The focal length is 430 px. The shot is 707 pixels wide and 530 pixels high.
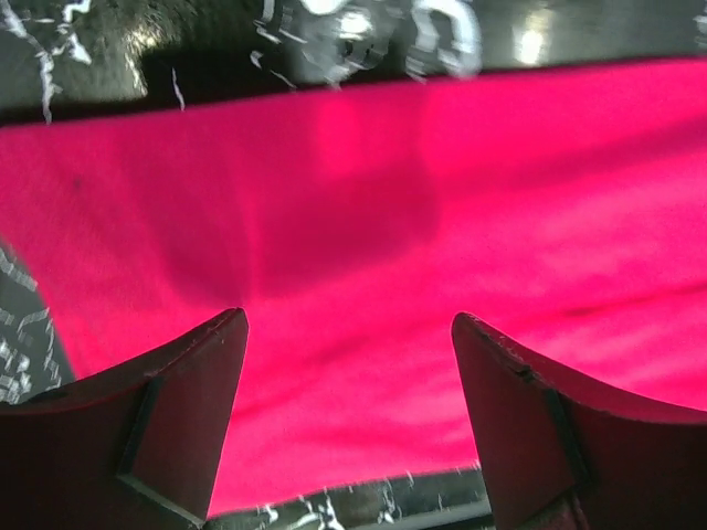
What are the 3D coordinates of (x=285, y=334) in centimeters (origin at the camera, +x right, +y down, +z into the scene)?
(-2.8, 2.6, 17.3)

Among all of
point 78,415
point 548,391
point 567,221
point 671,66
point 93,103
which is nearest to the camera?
point 78,415

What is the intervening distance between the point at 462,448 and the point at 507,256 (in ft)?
0.417

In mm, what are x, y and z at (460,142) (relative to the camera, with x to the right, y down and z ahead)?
(35, -42, 143)

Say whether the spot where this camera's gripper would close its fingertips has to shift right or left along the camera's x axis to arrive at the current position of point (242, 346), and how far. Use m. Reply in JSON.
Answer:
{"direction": "left", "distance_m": 0.036}

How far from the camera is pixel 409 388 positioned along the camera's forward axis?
207 millimetres

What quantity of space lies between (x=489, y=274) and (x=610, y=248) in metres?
0.055

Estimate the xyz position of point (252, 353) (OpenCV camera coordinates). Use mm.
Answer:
(-42, 34, 174)

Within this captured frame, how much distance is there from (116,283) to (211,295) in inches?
1.25

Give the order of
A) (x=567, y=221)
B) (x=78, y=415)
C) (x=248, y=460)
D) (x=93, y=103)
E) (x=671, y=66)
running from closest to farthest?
(x=78, y=415)
(x=93, y=103)
(x=671, y=66)
(x=567, y=221)
(x=248, y=460)

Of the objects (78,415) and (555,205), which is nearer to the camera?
(78,415)

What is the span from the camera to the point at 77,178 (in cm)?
12.4

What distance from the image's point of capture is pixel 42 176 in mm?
120

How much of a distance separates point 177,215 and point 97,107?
38 millimetres

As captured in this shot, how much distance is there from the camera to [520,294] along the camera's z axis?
0.185 metres

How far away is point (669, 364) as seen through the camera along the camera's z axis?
23.5 cm

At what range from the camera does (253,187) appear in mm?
140

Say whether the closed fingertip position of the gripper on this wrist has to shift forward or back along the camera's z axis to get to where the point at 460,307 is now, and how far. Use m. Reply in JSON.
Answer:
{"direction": "forward", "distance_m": 0.034}

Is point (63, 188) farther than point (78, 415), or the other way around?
point (63, 188)

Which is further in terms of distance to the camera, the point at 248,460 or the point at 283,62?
the point at 248,460

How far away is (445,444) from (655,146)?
0.175 m

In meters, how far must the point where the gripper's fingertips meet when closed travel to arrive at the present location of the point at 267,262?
0.038

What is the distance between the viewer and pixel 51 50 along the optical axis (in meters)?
0.111

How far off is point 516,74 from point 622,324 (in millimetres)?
140

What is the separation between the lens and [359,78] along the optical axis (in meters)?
0.129

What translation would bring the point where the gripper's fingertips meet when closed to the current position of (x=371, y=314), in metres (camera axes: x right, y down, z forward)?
(0.009, -0.001, 0.027)

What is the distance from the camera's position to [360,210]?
151 mm
